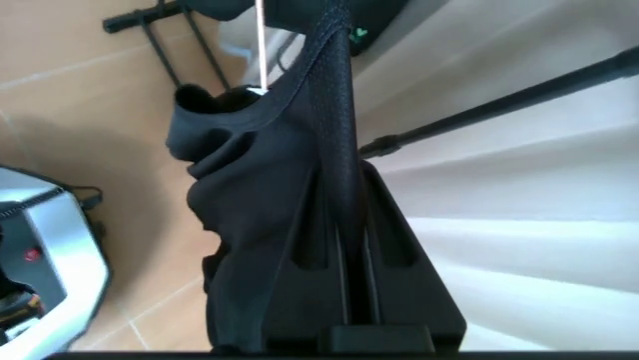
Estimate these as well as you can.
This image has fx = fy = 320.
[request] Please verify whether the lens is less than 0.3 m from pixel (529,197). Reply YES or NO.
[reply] NO
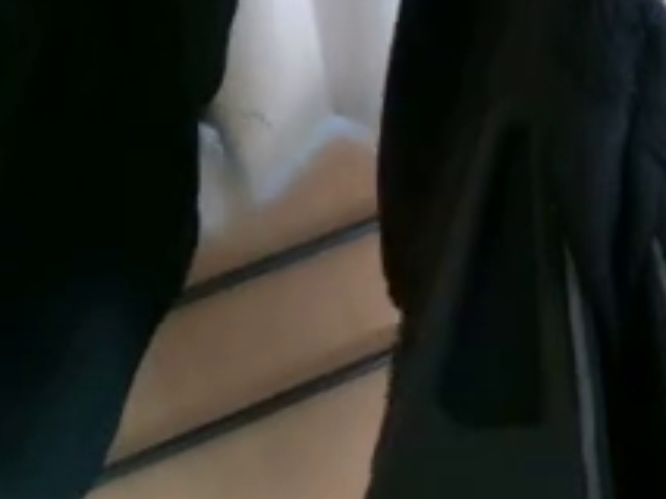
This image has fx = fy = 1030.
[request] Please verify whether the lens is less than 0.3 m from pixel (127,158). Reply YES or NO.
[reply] NO
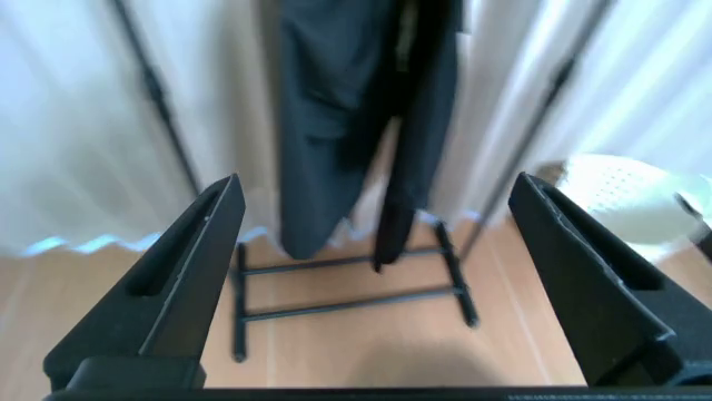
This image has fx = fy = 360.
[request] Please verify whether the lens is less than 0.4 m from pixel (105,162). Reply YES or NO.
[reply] NO
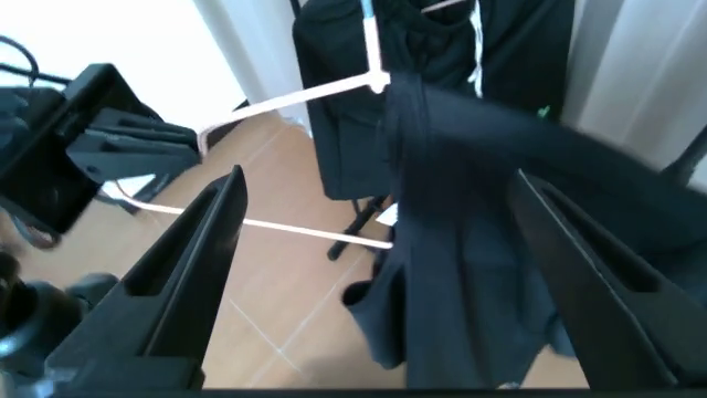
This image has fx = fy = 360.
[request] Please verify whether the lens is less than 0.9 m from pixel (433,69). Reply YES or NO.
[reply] YES
